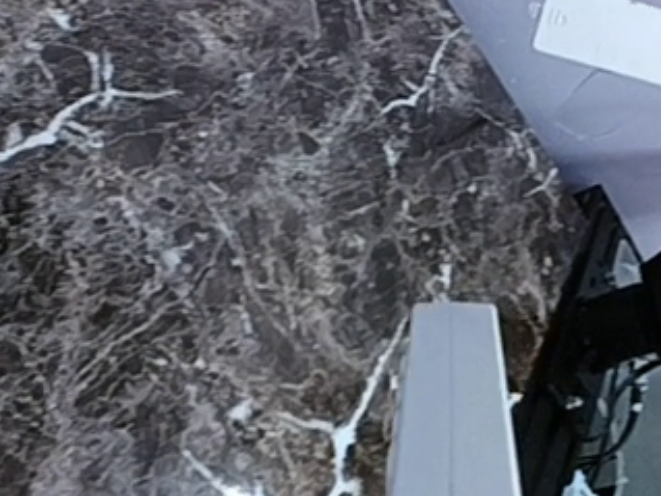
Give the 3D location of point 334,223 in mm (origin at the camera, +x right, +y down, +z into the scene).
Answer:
(2, -15, 428)

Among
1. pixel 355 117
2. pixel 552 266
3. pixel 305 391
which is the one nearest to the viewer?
pixel 305 391

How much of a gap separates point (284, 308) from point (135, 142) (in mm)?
117

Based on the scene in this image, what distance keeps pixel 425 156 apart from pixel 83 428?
1.086ft

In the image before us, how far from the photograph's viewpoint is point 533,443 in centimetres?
49.5

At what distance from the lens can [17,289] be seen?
0.920ft

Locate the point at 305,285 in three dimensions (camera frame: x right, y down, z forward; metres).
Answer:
(-0.014, 0.021, 0.397)

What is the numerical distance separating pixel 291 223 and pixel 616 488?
376 millimetres

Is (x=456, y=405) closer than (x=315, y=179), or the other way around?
(x=456, y=405)

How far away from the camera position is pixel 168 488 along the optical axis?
295 mm

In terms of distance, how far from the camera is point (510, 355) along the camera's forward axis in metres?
0.513

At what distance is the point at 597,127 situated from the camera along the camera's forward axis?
28.39 inches

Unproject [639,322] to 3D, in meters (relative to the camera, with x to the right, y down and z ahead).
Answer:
(0.251, 0.059, 0.539)

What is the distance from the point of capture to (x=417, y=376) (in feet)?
0.424

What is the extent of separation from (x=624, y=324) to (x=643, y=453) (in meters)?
0.153

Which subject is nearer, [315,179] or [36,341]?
[36,341]

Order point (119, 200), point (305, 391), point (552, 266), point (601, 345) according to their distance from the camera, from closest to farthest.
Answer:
point (119, 200) < point (305, 391) < point (601, 345) < point (552, 266)

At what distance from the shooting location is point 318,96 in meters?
0.458

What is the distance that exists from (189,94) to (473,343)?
286 millimetres

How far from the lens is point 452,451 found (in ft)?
0.351

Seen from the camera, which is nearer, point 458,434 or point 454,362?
point 458,434

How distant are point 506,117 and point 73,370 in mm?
478

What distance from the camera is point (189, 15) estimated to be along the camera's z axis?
0.402m
